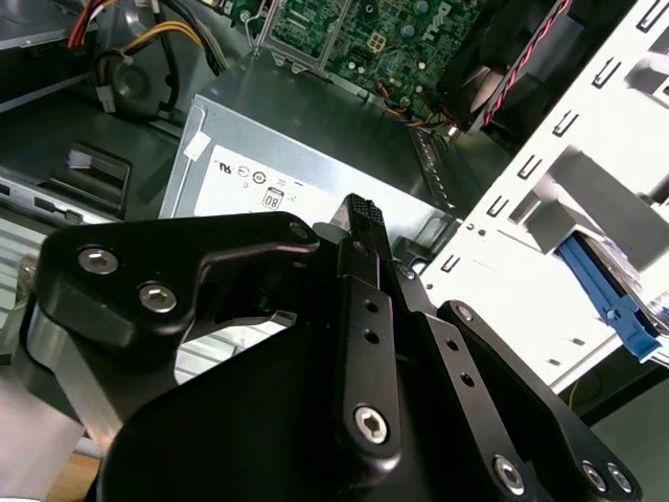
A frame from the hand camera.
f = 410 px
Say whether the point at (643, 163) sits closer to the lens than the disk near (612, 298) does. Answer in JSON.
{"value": false}
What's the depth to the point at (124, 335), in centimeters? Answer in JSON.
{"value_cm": 6.6}
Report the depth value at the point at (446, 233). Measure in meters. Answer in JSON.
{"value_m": 0.215}
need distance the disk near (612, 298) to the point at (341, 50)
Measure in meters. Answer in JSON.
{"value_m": 0.263}
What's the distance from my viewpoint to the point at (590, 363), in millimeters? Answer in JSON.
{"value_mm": 496}
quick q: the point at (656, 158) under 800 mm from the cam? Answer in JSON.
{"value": true}
